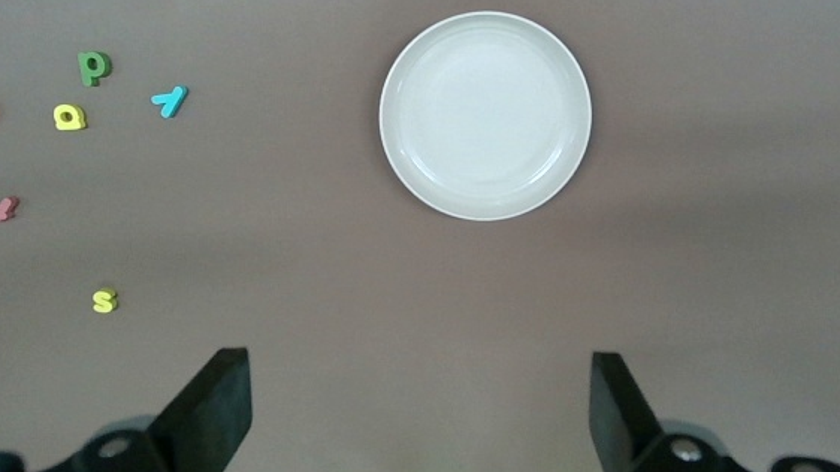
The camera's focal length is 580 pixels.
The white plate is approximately 199 mm in width.
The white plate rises 17 mm from the table.
